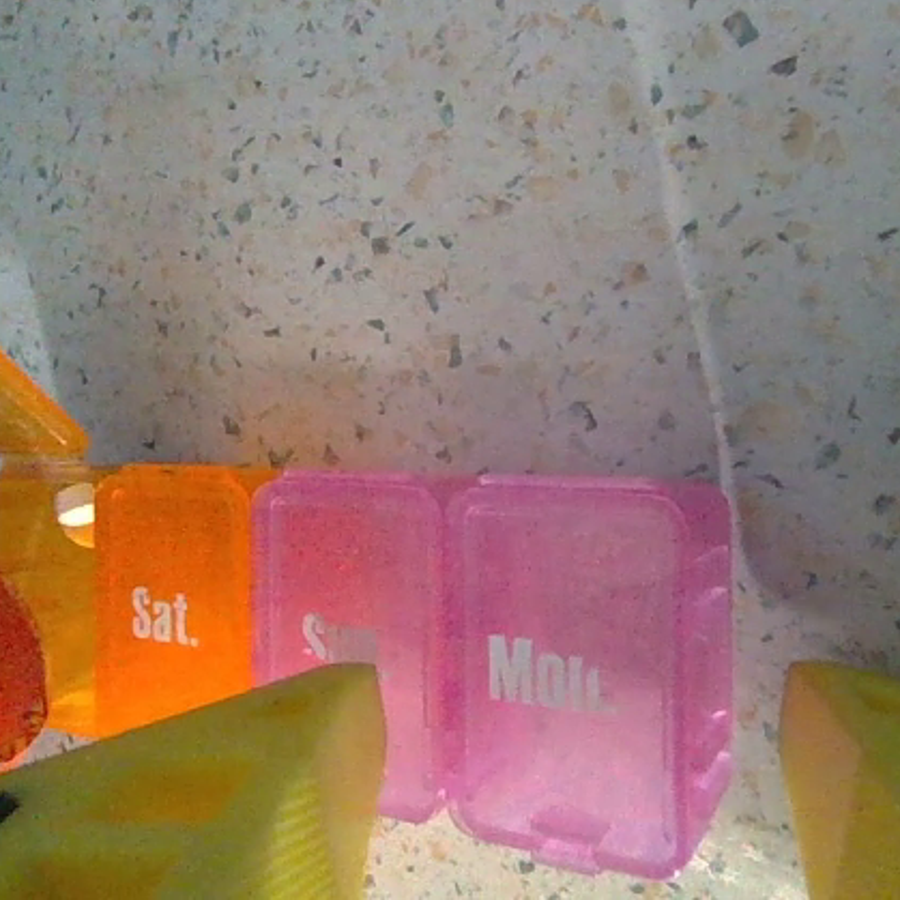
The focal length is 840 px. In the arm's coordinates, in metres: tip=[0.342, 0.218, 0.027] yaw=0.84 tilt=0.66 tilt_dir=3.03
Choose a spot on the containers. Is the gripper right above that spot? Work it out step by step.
Containers: pixel (523, 664)
Going straight down, the gripper lands at: (580, 705)
Error right in the image ≈ -0.005 m
Error up in the image ≈ 0.005 m
Image right, in the arm's axes = (cos(yaw), sin(yaw)) = (cos(0.84), sin(0.84)) = (0.667, 0.745)
Image up, in the arm's axes = (-sin(yaw), cos(yaw)) = (-0.745, 0.667)
Move = error right * image right + error up * image up = -0.005 * (0.667, 0.745) + 0.005 * (-0.745, 0.667) = (-0.007, 0.000) m
New position = tip + move = (0.342, 0.218) + (-0.007, 0.000) = (0.335, 0.218) m
Length of the move = sqrt((-0.007)^2 + 0.000^2) = 0.007 m
Lined up (within 0.02 m)? 0.007 < 0.02, so yes
